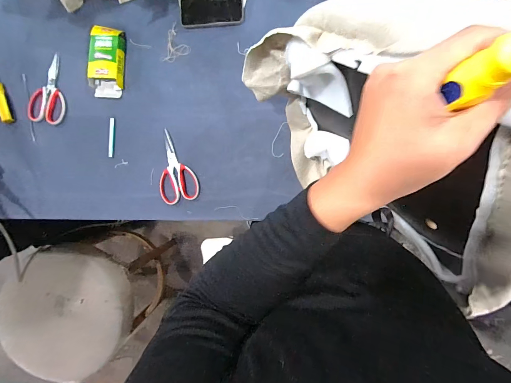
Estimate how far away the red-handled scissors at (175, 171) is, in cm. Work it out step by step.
Opposite edges: (166, 128), (165, 204)
Actual size across the line of sight ≈ 19.9 cm
Size in the image = √((166 − 165)² + (204 − 128)²) = 76 px
Focal length ≈ 290 px
Distance from the camera = focal length × actual size ÷ size in the image = 290 × 19.9 ÷ 76 = 75.9 cm
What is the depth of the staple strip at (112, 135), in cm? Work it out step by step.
Opposite edges: (112, 117), (110, 158)
Actual size across the line of sight ≈ 10.8 cm
Size in the image = √((112 − 110)² + (158 − 117)²) = 41 px
Distance from the camera = focal length × actual size ÷ size in the image = 290 × 10.8 ÷ 41 = 76.4 cm
